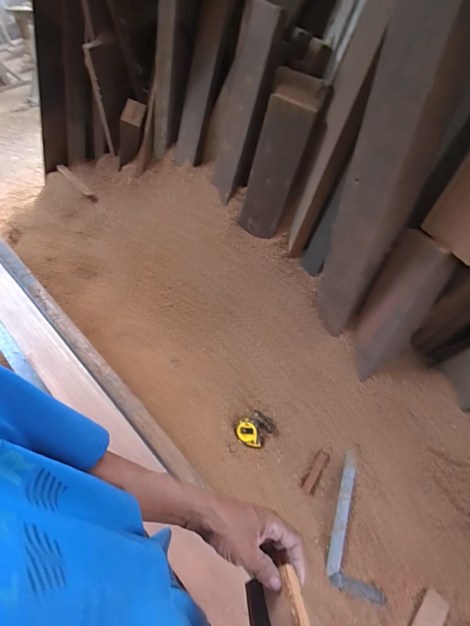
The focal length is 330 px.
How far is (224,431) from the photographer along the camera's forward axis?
3.043 ft

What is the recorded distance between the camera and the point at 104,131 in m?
1.355

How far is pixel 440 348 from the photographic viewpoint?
855 mm

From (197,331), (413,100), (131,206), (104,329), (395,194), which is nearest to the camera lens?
(413,100)

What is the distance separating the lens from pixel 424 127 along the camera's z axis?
0.610m

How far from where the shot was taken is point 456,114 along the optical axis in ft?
2.055

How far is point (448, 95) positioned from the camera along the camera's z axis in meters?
0.587

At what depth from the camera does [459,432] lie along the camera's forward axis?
747 millimetres

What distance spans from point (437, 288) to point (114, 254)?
1.119 meters

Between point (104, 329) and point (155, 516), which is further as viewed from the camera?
point (104, 329)

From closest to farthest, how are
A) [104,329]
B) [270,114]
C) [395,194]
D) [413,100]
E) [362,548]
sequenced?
[413,100] < [395,194] < [362,548] < [270,114] < [104,329]

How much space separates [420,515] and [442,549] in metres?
0.077

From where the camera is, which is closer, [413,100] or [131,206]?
[413,100]

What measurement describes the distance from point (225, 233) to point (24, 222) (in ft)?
3.336

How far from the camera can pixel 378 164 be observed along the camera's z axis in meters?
0.670

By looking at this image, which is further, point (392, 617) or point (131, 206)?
point (131, 206)

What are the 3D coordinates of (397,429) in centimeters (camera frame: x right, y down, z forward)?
(39.3, 28.3, 80.6)

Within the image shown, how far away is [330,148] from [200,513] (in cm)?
84.7

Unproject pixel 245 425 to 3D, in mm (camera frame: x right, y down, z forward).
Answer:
(28, 309, 919)

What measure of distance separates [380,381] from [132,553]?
2.262 ft

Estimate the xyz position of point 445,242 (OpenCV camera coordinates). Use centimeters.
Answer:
(41.4, -13.9, 65.4)

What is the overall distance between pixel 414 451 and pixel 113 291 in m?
1.113

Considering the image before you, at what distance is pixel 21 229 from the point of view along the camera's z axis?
57.86 inches
